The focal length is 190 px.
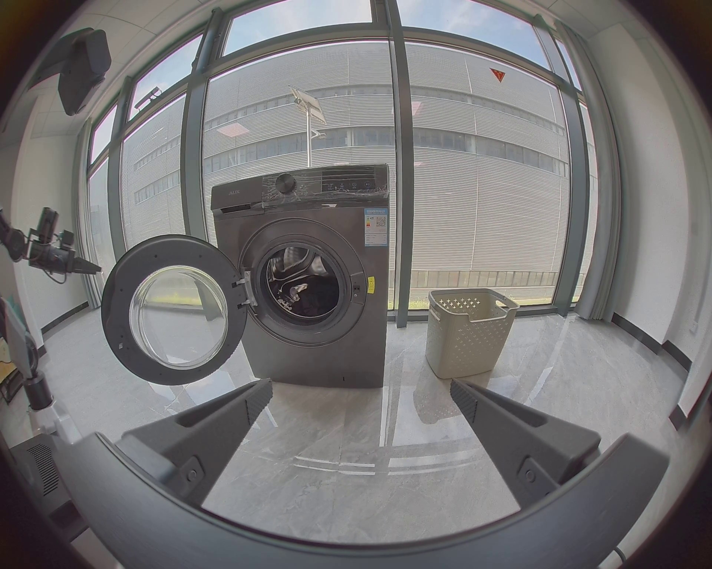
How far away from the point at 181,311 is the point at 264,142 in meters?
1.143

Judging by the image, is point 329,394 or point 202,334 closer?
point 202,334

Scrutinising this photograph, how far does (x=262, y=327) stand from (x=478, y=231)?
4.303ft

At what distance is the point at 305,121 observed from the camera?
943 millimetres

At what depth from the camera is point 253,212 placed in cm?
52.9

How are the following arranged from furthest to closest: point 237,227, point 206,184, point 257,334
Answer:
point 206,184 → point 257,334 → point 237,227

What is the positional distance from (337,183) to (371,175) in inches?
3.74

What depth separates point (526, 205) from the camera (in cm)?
100.5

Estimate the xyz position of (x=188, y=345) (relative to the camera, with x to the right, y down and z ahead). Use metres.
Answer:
(-0.506, 0.184, 0.450)

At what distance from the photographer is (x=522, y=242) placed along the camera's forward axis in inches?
43.21

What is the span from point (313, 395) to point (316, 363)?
6.17 inches

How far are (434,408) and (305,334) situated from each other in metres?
0.572

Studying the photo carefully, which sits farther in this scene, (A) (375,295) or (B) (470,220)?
(B) (470,220)

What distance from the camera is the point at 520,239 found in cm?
109.1

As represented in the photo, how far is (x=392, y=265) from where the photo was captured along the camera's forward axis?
3.820 feet

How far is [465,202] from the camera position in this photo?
1.035 metres

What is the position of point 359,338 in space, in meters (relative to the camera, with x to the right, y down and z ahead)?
(0.011, 0.185, 0.658)

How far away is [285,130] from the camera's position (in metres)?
0.965

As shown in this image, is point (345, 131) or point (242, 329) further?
point (345, 131)

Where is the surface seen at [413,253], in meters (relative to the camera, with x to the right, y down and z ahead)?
(0.349, -0.196, 1.159)

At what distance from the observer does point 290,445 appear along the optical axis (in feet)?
1.673

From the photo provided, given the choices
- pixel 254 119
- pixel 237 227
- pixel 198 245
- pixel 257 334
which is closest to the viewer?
pixel 198 245

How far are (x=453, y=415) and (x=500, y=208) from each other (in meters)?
1.228
